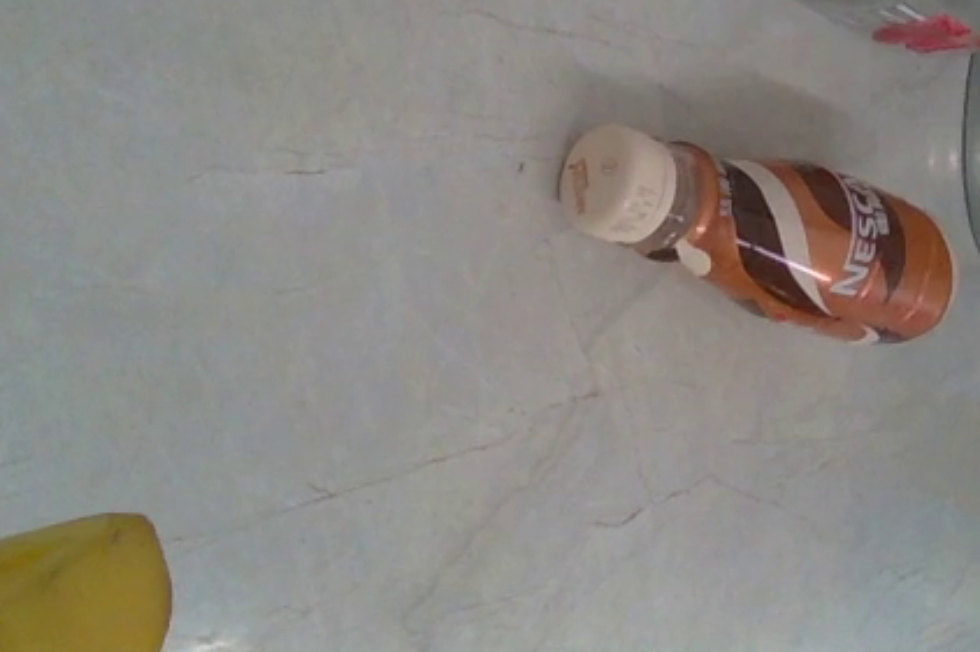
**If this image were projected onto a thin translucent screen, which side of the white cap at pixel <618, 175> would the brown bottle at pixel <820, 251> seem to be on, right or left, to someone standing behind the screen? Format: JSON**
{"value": "left"}

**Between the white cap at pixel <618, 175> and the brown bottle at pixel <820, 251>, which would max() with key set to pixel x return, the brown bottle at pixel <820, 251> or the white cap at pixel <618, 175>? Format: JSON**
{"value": "the brown bottle"}

